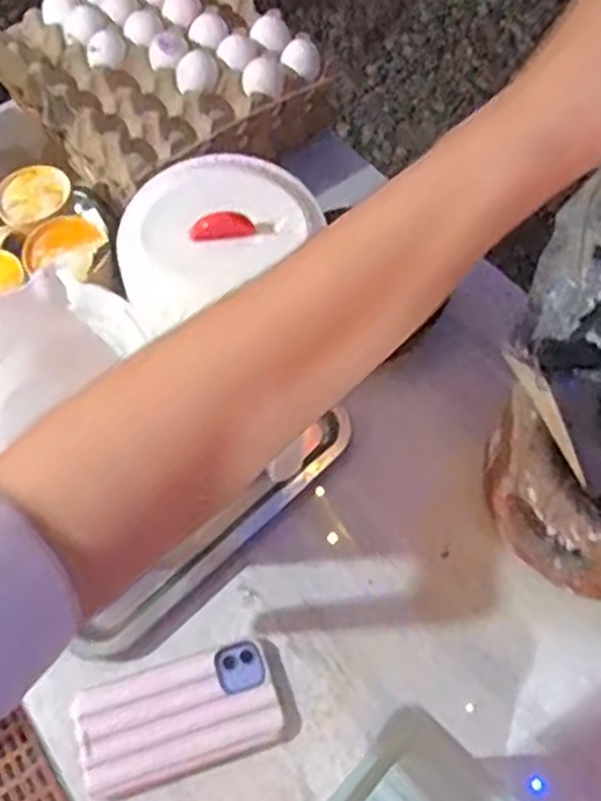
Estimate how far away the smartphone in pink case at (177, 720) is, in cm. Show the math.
Endpoints: (78, 755), (277, 688)
Real span ≈ 15.7 cm
Apparent span = √((277 - 78)² + (755 - 688)²) = 210 px
Focal length ≈ 760 px
Distance from the camera = focal length · real span / apparent span = 760 · 15.7 / 210 = 56.8 cm
